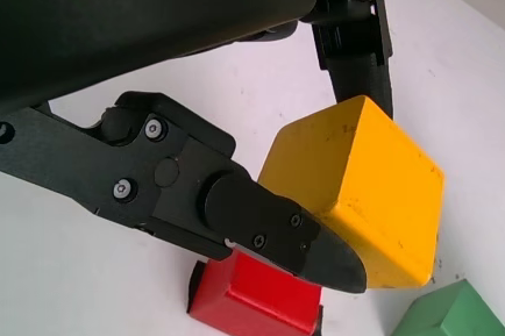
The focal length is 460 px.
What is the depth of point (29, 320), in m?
0.186
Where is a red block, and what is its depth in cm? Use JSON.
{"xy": [247, 299], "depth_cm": 19.7}
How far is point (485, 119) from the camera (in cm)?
49.3
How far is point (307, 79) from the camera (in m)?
0.361
